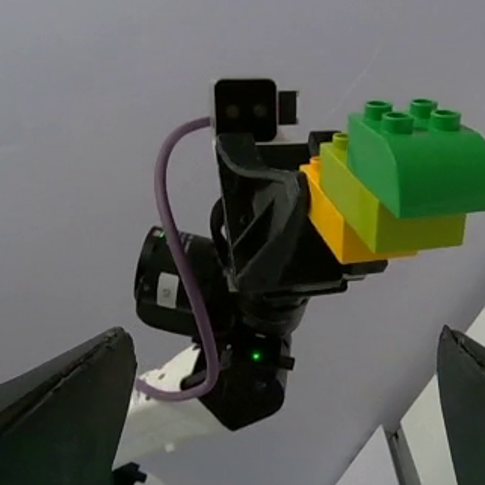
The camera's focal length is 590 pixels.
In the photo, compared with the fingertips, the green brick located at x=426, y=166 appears higher.
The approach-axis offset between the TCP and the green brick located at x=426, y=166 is 4.9 cm.
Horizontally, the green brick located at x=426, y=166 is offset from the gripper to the right.
